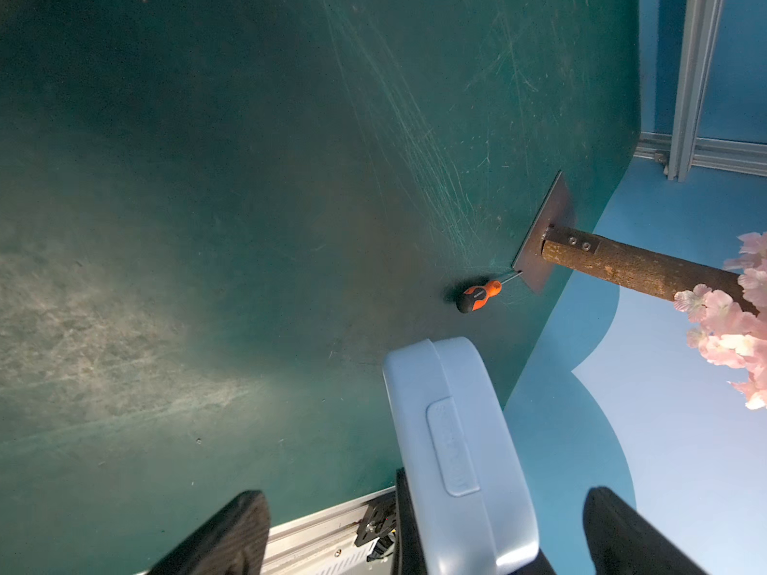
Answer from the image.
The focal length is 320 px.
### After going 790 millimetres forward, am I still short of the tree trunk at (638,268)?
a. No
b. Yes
a

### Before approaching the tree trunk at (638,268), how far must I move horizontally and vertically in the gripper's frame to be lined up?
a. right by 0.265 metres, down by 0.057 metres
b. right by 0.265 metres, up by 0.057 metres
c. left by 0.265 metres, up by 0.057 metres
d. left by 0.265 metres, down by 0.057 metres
a

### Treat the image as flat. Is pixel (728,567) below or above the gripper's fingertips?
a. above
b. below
b

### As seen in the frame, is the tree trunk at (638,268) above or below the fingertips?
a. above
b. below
a

